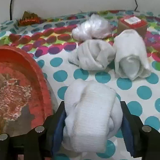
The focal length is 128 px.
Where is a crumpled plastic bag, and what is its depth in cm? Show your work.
Location: (91, 28)
Opposite edges: (78, 41), (106, 20)
Apparent span = sqrt((106 - 78)^2 + (41 - 20)^2) = 35 px
Actual span: about 7.0 cm
Depth = focal length * actual span / apparent span = 128 * 7.0 / 35 = 25.6 cm
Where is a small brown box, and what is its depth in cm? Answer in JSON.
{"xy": [132, 25], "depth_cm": 21.9}
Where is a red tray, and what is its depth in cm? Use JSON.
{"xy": [40, 72], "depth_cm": 16.3}
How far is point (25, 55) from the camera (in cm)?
18.5
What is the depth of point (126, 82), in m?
0.195
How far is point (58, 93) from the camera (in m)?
0.185
